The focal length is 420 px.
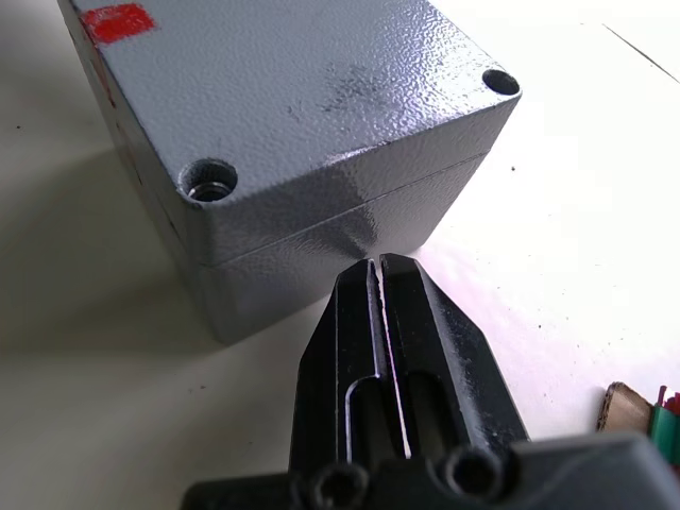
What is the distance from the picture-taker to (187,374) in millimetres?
100

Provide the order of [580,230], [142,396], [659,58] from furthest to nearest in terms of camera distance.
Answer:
1. [659,58]
2. [580,230]
3. [142,396]

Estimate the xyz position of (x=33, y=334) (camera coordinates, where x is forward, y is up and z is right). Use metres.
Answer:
(0.100, -0.020, -0.075)

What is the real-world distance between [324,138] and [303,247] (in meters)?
0.022

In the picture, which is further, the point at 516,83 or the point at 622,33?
the point at 622,33

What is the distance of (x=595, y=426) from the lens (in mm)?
111

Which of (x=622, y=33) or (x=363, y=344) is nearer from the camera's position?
(x=363, y=344)

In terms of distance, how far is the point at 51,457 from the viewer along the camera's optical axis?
3.47 inches

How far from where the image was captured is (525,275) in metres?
0.132

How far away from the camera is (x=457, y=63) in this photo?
0.080 m

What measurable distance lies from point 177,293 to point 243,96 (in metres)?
0.063

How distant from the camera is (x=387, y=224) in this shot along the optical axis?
0.308ft

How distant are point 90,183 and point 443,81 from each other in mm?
107

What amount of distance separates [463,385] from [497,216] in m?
0.095

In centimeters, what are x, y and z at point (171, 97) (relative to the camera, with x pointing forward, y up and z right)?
(6.5, 2.5, -2.7)

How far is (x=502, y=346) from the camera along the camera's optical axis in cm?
11.7

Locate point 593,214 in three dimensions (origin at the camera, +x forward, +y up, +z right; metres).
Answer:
(0.156, 0.015, 0.097)

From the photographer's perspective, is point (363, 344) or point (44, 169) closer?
point (363, 344)

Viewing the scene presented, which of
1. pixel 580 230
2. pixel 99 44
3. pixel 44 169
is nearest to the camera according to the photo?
pixel 99 44

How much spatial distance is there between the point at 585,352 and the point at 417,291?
0.249 ft

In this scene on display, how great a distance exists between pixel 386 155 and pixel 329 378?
3.8 centimetres

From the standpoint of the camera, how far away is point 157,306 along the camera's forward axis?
0.354 feet

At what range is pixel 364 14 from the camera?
8.5 cm
